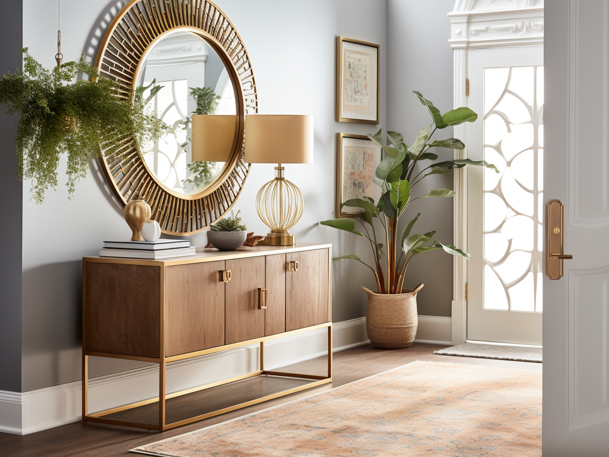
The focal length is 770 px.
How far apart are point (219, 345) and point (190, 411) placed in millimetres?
373

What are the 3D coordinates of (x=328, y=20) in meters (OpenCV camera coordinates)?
(0.17, -1.47, 5.44)

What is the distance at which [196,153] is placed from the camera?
13.7 ft

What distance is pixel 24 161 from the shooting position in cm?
336

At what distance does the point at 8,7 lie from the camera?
3349 millimetres

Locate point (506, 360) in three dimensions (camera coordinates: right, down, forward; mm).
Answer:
(1345, 876, 5092)

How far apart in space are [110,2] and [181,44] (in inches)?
18.8

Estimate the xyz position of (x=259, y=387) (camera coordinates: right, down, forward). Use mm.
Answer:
(-250, 885, 4279)

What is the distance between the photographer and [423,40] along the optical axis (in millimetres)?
5912

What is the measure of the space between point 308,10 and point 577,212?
3.13m

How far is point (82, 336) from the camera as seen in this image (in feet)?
11.8

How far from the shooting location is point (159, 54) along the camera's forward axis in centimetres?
393

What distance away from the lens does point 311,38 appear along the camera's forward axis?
5250 mm

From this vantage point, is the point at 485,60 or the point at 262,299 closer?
the point at 262,299

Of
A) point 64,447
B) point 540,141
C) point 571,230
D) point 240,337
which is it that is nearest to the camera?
point 571,230

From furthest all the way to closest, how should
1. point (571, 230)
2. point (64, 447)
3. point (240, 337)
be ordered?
point (240, 337) → point (64, 447) → point (571, 230)

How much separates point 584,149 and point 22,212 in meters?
2.30

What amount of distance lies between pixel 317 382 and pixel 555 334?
1.97 meters

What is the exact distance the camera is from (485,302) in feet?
18.6

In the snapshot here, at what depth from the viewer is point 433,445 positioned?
3.13 metres

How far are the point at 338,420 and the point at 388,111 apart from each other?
3151 millimetres

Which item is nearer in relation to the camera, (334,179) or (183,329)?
(183,329)

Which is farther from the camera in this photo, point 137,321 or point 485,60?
point 485,60
